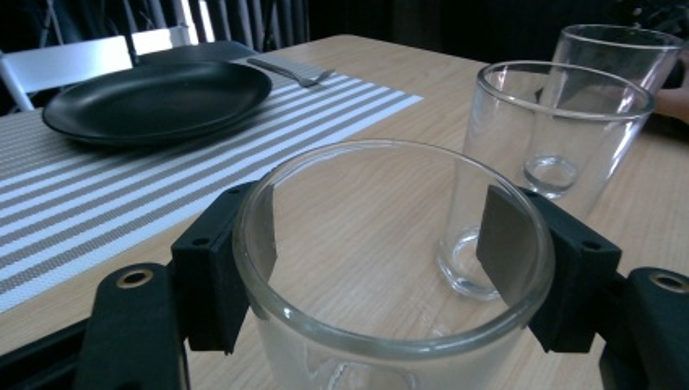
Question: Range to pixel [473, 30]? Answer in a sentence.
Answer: Looking through the camera, pixel [473, 30] is about 50.2 inches away.

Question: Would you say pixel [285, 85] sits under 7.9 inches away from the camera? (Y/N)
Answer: N

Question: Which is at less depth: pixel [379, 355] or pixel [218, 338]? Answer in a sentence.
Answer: Depth-wise, of pixel [379, 355] and pixel [218, 338], the nearer is pixel [379, 355].

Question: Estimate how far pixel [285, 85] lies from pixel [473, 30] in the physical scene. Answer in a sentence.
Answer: The segment joining pixel [473, 30] and pixel [285, 85] has a length of 42.8 inches.

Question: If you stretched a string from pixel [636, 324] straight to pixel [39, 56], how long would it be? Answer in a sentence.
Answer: The distance of pixel [636, 324] from pixel [39, 56] is about 77.7 inches.

